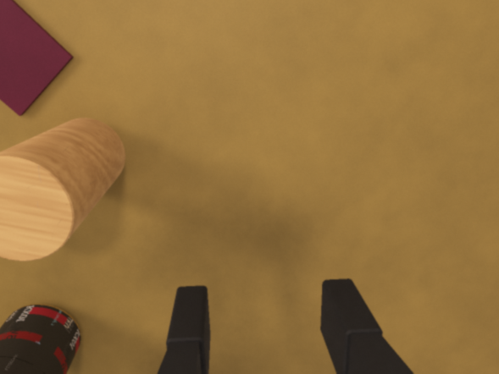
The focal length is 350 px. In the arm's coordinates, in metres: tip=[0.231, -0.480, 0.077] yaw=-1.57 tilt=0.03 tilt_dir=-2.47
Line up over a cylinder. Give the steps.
Cylinder: pixel (40, 189)
Where the gripper would land: (239, 180)
Offset right in the image ≈ -0.080 m
Offset up in the image ≈ 0.032 m (measured parallel to the ground, though from here the point appears below the landing spot)
Image right, in the arm's axes = (cos(yaw), sin(yaw)) = (cos(-1.57), sin(-1.57)) = (0.001, -1.000)
Image up, in the arm's axes = (-sin(yaw), cos(yaw)) = (1.000, 0.001)
Move = offset right · image right + offset up · image up = -0.080 · (0.001, -1.000) + 0.032 · (1.000, 0.001) = (0.032, 0.080) m
New position = tip + move = (0.231, -0.480) + (0.032, 0.080) = (0.263, -0.400) m
Distance to move = √(0.032² + 0.080²) = 0.086 m
Lined up before the move (within 0.02 m)? 0.086 ≥ 0.02, so no
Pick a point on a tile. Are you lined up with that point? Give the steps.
Tile: pixel (11, 53)
Where the gripper would land: (239, 180)
Offset right in the image ≈ -0.123 m
Offset up in the image ≈ 0.083 m
Image right, in the arm's axes = (cos(yaw), sin(yaw)) = (cos(-1.57), sin(-1.57)) = (0.001, -1.000)
Image up, in the arm's axes = (-sin(yaw), cos(yaw)) = (1.000, 0.001)
Move = offset right · image right + offset up · image up = -0.123 · (0.001, -1.000) + 0.083 · (1.000, 0.001) = (0.083, 0.123) m
New position = tip + move = (0.231, -0.480) + (0.083, 0.123) = (0.314, -0.357) m
Distance to move = √(0.083² + 0.123²) = 0.148 m
Lined up (within 0.02 m)? 0.148 ≥ 0.02, so no
